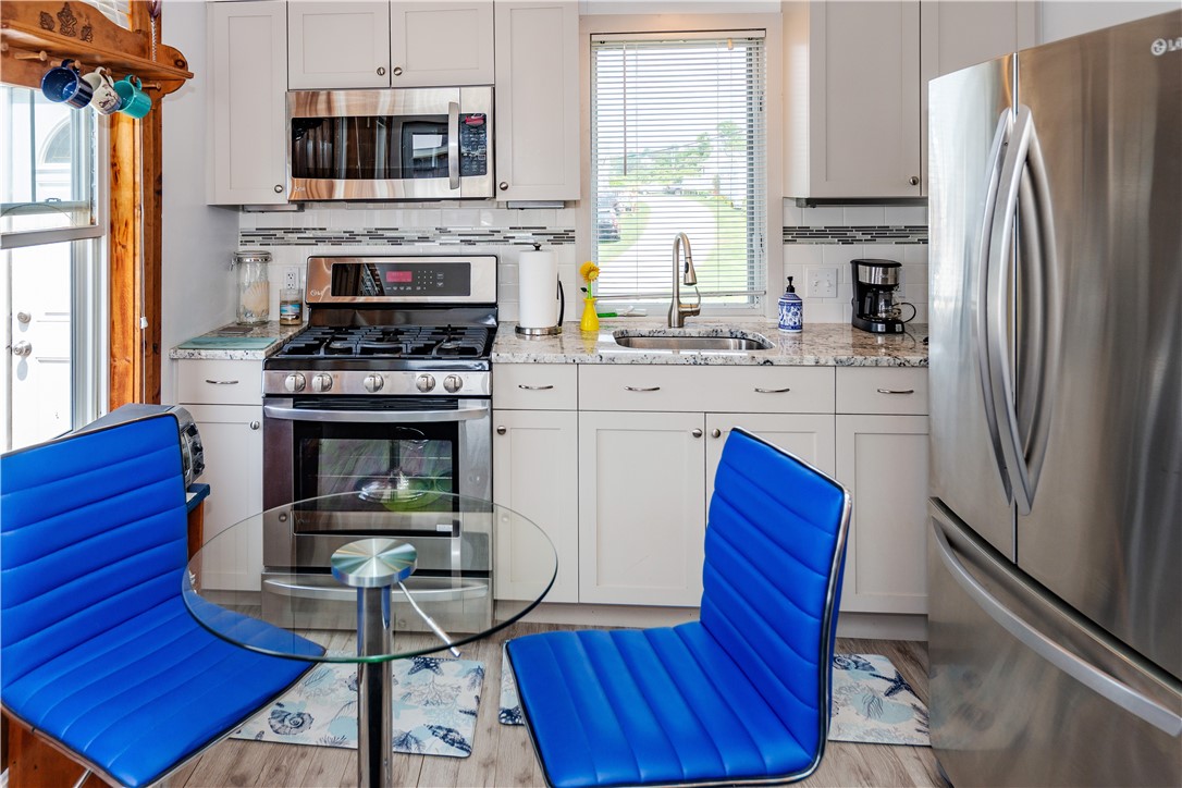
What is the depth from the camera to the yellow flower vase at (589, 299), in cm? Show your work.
Edges: (589, 260), (589, 333)
Real size across the view: about 28.0 cm
Size in pixels = 333 - 260 = 73 px
Focal length: about 790 px
Depth = focal length * real size / size in pixels = 790 * 28.0 / 73 = 303.0 cm
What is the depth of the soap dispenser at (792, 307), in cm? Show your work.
Edges: (790, 276), (790, 331)
Real size across the view: about 20.8 cm
Size in pixels = 331 - 276 = 55 px
Depth = focal length * real size / size in pixels = 790 * 20.8 / 55 = 298.8 cm
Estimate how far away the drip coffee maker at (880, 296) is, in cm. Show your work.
Edges: (883, 259), (883, 333)
Real size across the view: about 27.9 cm
Size in pixels = 333 - 259 = 74 px
Depth = focal length * real size / size in pixels = 790 * 27.9 / 74 = 297.9 cm
